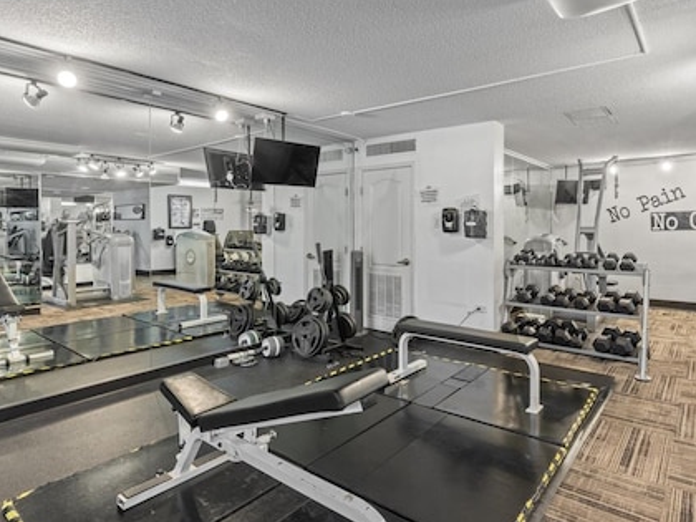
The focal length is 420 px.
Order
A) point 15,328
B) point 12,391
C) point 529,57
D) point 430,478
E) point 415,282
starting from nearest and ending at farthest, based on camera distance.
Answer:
1. point 430,478
2. point 529,57
3. point 12,391
4. point 15,328
5. point 415,282

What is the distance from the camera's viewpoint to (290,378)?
421cm

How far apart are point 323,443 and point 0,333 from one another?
368 cm

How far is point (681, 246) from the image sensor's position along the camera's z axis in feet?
22.1

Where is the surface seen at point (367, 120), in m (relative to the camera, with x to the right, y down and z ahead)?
(0.26, -1.71, 4.98)

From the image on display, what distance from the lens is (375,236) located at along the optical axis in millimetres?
6062

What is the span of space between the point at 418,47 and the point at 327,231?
3486mm

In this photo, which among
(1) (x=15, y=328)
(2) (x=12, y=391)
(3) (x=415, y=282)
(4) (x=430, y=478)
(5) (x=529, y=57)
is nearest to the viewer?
(4) (x=430, y=478)

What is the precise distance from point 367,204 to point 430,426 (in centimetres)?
361

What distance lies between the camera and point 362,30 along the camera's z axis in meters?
2.68

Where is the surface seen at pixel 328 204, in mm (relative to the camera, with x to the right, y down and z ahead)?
(-230, -838, 6143)

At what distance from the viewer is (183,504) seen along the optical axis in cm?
239

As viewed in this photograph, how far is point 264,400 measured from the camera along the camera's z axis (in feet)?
6.92

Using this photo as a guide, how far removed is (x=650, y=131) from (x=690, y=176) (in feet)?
7.84

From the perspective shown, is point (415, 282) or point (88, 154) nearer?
point (88, 154)

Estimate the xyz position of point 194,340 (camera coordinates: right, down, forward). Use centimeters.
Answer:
(-171, 89, 519)

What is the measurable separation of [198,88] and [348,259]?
9.86 ft

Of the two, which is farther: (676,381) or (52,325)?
(52,325)

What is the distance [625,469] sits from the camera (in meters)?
2.50

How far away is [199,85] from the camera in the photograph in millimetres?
3896

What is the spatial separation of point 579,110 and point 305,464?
4.24m

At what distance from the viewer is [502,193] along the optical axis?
16.4ft

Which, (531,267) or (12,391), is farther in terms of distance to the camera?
(531,267)
